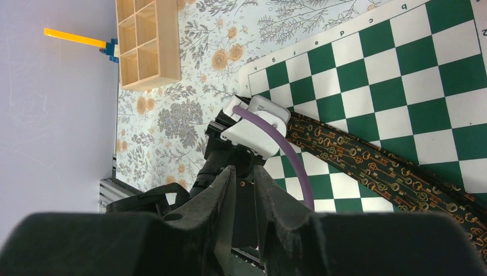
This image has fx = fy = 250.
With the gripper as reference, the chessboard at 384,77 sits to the right.
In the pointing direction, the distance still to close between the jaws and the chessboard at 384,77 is 18.3 cm.
